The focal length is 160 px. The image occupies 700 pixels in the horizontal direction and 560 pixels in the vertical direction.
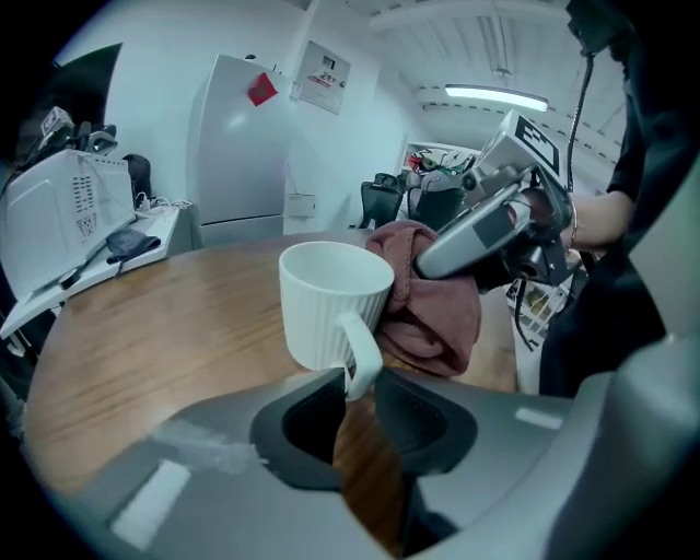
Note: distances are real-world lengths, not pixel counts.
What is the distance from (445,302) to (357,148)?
6.551 feet

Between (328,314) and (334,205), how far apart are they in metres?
1.782

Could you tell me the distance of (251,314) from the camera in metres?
0.186

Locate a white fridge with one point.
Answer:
(235,143)

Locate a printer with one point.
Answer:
[66, 220]

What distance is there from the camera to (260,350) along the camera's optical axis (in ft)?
0.490

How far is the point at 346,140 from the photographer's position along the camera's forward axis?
52.67 inches

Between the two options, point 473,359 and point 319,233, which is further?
point 319,233

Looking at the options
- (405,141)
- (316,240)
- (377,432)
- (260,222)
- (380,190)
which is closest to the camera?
(377,432)

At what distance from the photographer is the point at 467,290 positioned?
11.1 centimetres

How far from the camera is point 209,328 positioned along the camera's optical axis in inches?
5.98

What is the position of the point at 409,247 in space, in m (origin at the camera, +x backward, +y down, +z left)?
(-0.128, -0.028, -0.046)

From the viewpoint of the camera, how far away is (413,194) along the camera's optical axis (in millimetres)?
1033

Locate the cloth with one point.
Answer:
(438, 318)

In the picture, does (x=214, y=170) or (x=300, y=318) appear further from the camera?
(x=214, y=170)

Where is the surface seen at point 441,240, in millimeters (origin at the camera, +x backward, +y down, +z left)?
(-106, -30, -62)

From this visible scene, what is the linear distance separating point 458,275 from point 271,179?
1.071 meters

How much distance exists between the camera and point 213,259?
0.904 feet

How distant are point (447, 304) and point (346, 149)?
1.872 m

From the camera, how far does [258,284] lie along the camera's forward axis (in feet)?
0.785

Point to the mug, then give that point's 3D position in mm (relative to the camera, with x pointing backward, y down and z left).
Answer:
[329, 301], at (-100, 12, 14)
